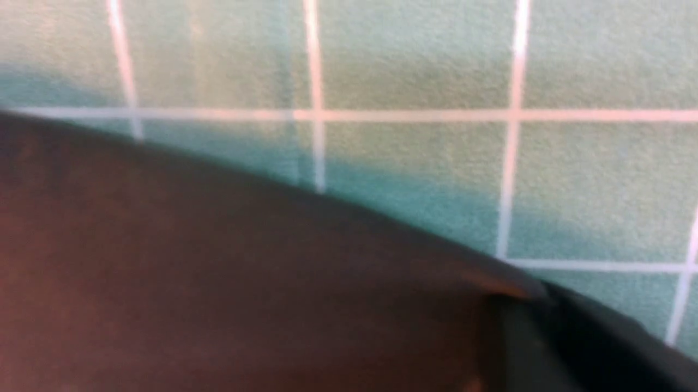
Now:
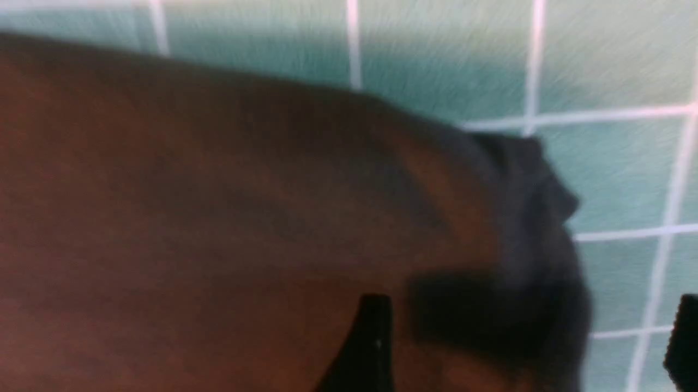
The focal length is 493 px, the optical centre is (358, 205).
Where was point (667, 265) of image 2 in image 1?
out of view
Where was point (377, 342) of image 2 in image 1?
on the gripper
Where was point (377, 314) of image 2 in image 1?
on the gripper
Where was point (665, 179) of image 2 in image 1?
out of view
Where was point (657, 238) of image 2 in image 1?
out of view
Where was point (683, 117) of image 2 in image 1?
out of view
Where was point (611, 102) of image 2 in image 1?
out of view
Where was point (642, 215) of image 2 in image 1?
out of view
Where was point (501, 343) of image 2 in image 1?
out of view
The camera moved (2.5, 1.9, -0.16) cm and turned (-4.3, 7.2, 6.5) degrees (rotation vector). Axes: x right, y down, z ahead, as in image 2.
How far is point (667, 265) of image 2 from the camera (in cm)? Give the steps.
Same point in image 1: out of view, so can't triangulate
Depth by eye ≈ 16.4 cm
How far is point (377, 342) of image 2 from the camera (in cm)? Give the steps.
Same point in image 1: it moves with the camera, so can't triangulate
Depth by eye ≈ 9.2 cm
